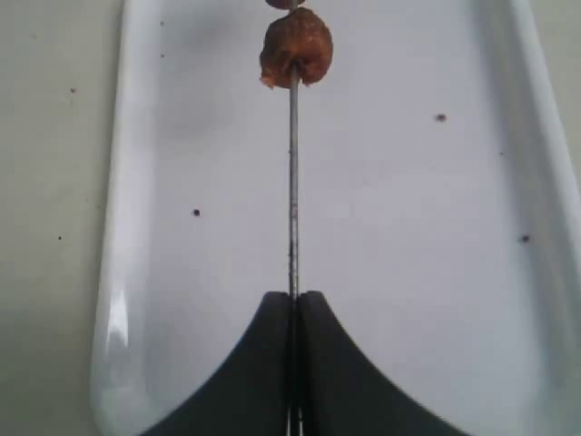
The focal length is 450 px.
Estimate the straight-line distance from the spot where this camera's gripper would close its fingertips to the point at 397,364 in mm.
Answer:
64

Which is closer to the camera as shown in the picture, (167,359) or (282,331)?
(282,331)

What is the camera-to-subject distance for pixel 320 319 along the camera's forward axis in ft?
0.316

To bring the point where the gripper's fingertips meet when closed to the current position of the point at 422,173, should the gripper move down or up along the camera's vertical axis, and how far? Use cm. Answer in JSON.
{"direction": "up", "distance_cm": 4.4}

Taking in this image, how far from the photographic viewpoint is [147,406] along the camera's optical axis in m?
0.188

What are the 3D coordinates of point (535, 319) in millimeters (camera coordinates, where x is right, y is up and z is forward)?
(85, -41, 156)

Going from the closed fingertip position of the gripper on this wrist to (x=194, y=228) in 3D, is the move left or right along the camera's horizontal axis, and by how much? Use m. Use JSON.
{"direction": "left", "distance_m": 0.045}

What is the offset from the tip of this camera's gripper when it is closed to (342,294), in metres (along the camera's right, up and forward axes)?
(0.020, -0.004, 0.057)

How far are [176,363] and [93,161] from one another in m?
0.116

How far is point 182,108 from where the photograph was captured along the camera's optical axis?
0.749ft

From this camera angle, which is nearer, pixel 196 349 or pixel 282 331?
pixel 282 331

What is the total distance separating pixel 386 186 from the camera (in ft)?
0.604

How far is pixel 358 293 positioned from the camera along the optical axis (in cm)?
17.6

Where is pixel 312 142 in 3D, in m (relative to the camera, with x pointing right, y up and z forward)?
(0.011, 0.026, 0.200)

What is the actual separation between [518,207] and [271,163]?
0.102 m

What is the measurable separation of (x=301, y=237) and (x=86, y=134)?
0.139 m

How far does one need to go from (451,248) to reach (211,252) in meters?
0.100

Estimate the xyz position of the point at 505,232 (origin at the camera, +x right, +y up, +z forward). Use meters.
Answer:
(0.080, -0.012, 0.166)

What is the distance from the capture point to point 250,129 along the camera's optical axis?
0.696 ft

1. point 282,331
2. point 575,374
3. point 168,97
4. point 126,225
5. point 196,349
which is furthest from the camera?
point 168,97

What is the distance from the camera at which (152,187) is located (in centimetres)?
21.9

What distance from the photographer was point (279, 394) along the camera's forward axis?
0.071 m

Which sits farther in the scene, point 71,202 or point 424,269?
point 71,202

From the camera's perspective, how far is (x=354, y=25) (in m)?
0.211

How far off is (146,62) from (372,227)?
0.152 m

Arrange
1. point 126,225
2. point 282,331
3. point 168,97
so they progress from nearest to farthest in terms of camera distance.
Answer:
point 282,331 < point 126,225 < point 168,97

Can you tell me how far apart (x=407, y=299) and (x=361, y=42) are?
0.117 m
